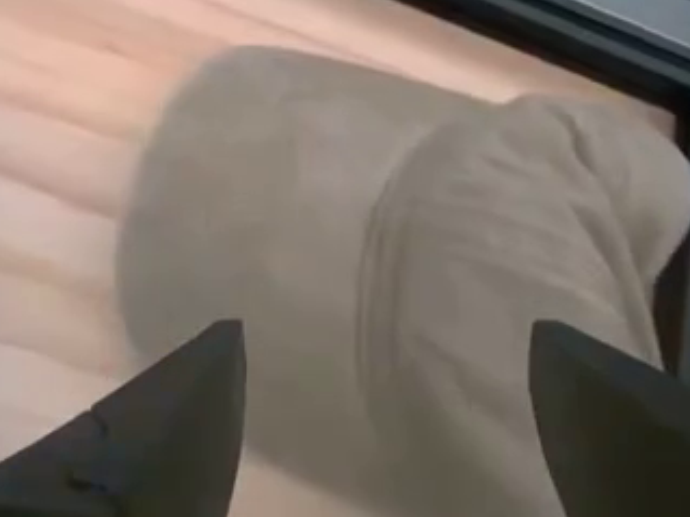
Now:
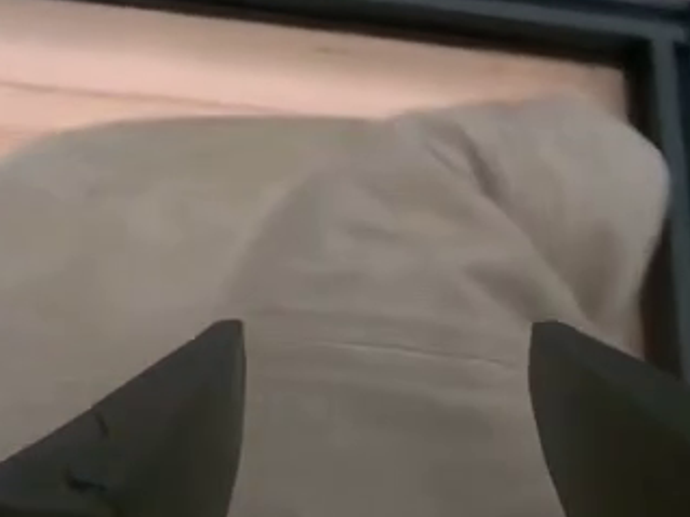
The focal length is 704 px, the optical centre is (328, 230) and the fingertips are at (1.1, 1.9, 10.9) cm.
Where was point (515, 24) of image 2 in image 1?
[609, 58]
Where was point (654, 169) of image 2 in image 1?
out of view
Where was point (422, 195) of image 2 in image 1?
[541, 148]
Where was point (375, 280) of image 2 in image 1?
[504, 195]
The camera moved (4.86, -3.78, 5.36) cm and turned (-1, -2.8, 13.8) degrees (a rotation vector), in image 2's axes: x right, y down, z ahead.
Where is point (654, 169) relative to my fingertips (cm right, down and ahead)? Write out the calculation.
In image 1: out of view, so can't triangulate
Depth ≈ 21.8 cm
Right of the camera = (x - centre x) * depth / focal length = (654 - 328) * 21.8 / 704 = 10.1 cm
Down from the camera = (y - centre y) * depth / focal length = (169 - 230) * 21.8 / 704 = -1.9 cm
Offset = (right, down, depth) - fingertips = (10.1, -1.9, 21.8) - (1.1, 1.9, 10.9) = (9.0, -3.8, 10.9) cm
If I closed now, would that point be between the fingertips? no
